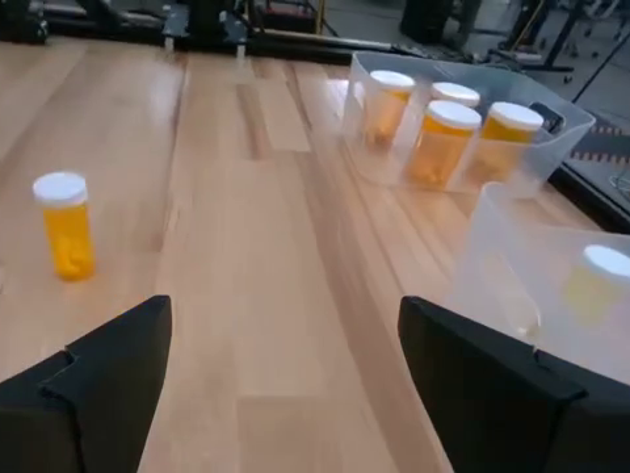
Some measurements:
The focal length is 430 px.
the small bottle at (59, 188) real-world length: 65 mm.
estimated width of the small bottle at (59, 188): 22 mm.
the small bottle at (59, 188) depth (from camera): 222 mm.
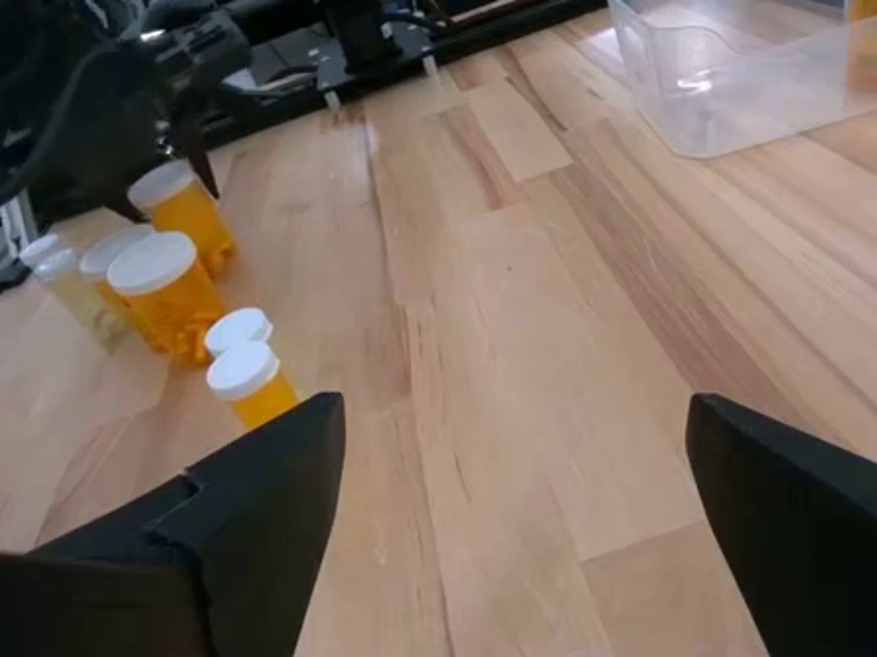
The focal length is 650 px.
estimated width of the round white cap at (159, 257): 44 mm.
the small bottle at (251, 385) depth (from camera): 240 mm.
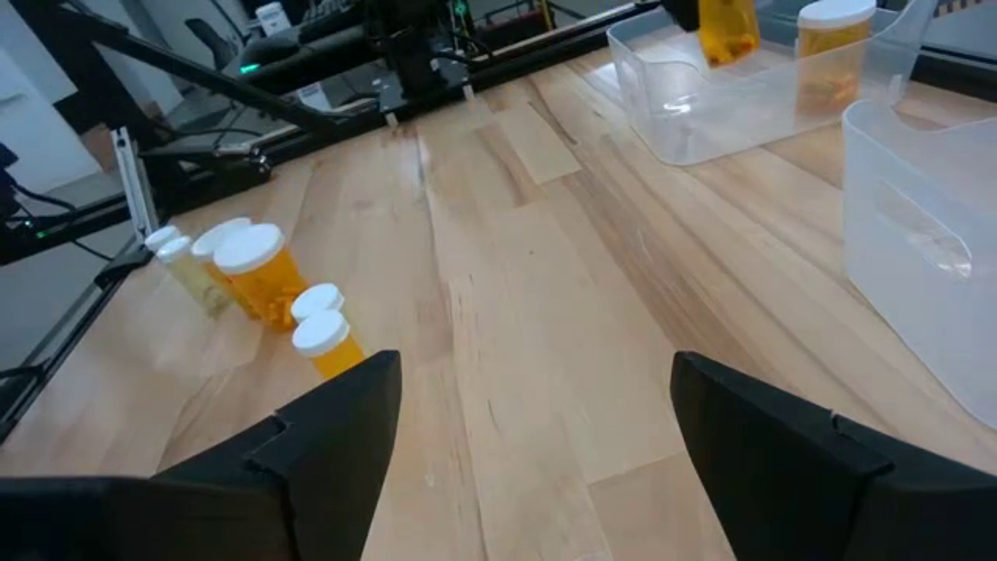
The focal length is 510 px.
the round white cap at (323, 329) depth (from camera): 243 mm.
